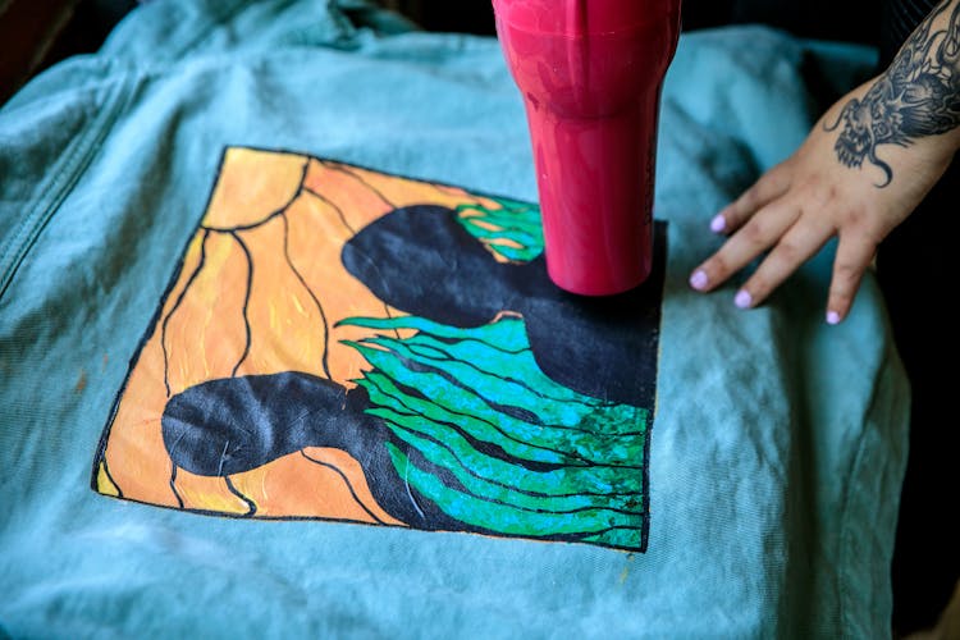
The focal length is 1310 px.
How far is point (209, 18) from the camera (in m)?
0.98
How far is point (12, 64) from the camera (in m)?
0.93
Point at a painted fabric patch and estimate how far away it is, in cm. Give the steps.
Location: (384, 366)
Opposite edges: (146, 336), (653, 405)
Apparent size = sqrt((653 - 146)**2 + (405 - 336)**2) = 512 px
Real size ~ 31.0 cm
Distance = focal length * real size / apparent size = 1310 * 31.0 / 512 = 79.3 cm
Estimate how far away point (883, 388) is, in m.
0.84
